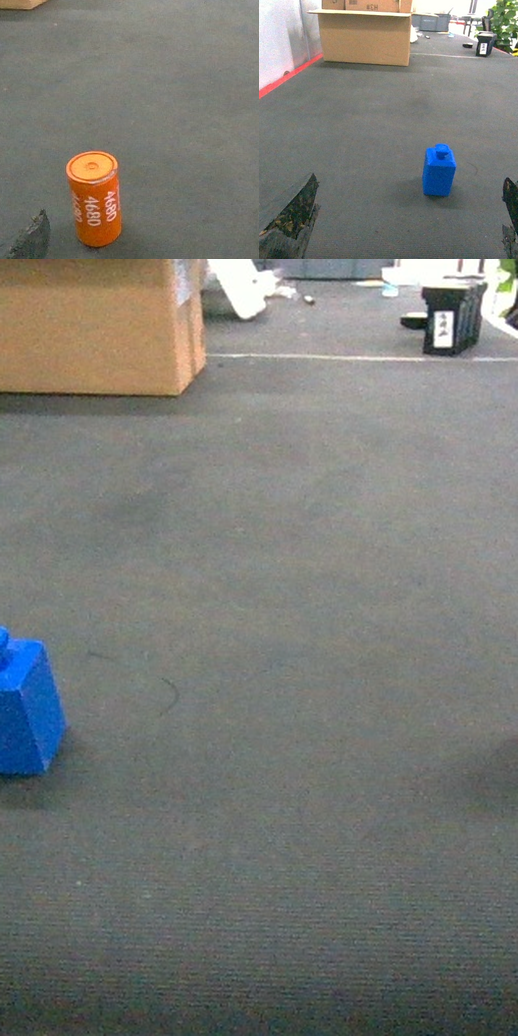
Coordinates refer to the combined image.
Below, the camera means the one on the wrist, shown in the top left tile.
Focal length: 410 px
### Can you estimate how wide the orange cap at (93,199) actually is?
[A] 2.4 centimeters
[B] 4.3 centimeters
B

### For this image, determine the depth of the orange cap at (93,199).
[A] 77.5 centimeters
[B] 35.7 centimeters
B

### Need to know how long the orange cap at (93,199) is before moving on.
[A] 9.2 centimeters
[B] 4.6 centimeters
A

